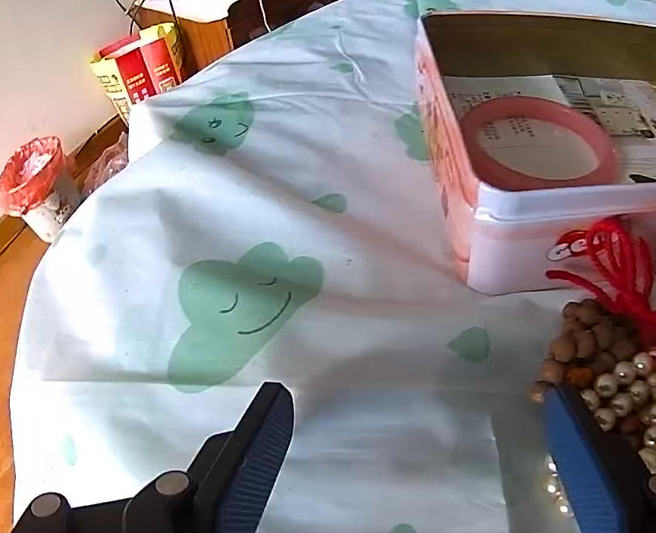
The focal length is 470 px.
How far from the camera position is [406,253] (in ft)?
0.562

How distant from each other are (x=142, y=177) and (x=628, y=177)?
230 mm

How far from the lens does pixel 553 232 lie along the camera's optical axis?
0.133 metres

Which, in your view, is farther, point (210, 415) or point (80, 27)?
point (80, 27)

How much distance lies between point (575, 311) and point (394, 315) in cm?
5.9

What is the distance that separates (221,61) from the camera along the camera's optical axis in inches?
11.95

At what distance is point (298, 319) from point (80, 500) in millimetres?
101

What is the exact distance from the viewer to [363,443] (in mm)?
122

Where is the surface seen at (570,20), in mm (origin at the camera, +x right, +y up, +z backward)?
(130, 141, -210)

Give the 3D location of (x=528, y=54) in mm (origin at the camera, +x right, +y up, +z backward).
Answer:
(112, 125, -233)

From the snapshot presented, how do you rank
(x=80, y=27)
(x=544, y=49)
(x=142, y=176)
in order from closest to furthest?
1. (x=142, y=176)
2. (x=544, y=49)
3. (x=80, y=27)

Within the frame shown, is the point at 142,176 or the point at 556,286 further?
the point at 142,176

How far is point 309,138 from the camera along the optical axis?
22.0 cm

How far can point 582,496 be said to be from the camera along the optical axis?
0.075 meters

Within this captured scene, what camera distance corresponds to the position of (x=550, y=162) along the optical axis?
7.70 inches

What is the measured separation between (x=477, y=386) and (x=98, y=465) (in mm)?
124

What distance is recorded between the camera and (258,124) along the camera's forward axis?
229 mm

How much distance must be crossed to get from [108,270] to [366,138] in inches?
5.23

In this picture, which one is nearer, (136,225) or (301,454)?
(301,454)

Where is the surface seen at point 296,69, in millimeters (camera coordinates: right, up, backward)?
(-23, 118, -265)

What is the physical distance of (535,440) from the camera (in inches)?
4.58

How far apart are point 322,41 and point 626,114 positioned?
19.9 centimetres

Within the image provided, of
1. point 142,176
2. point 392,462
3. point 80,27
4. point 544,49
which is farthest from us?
point 80,27
